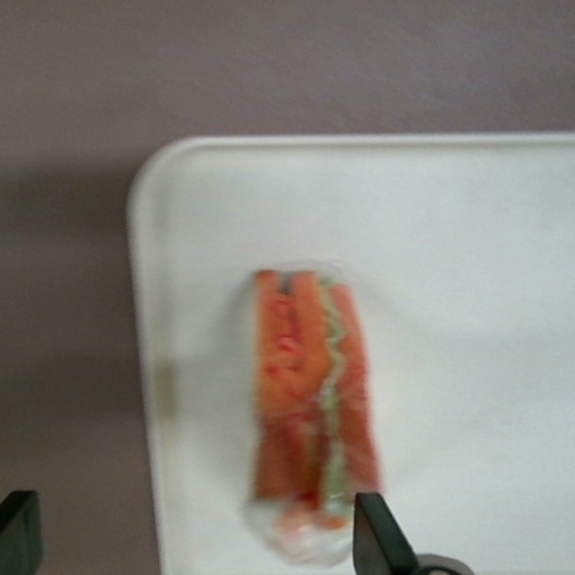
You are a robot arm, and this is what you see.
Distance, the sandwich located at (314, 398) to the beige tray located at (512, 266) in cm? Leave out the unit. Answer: 13.0
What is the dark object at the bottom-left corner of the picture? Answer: It appears to be one of the gripper's fingers.
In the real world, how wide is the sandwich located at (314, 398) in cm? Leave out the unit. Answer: 4.2
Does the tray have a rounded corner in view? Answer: Yes, it does.
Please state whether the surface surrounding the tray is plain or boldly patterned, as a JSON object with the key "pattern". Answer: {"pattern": "plain"}
